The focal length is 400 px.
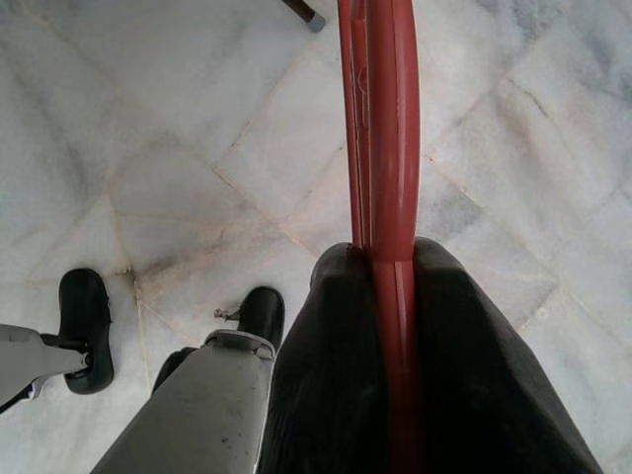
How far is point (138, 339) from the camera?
0.63 m

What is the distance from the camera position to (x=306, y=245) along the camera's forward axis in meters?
0.64

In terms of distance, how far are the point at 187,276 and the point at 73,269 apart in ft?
0.58

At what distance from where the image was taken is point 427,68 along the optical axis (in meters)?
0.66

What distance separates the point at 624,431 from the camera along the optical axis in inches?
26.43

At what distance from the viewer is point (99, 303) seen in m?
0.61

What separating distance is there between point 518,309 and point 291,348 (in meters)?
0.70

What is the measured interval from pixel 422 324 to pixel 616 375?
31.97 inches

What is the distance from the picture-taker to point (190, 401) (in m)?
0.22

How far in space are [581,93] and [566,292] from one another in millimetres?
339

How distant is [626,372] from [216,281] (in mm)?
703

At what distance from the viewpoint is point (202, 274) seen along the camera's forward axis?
24.94 inches

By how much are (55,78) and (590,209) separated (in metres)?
0.90

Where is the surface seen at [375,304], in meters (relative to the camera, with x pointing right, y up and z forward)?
(0.010, -0.012, 0.068)

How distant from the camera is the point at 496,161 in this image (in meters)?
0.66

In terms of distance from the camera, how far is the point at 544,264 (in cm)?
66.6

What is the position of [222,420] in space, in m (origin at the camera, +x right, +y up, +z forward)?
(-0.048, -0.097, 0.205)

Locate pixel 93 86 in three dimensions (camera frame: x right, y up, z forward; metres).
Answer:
(-0.353, 0.233, 0.627)
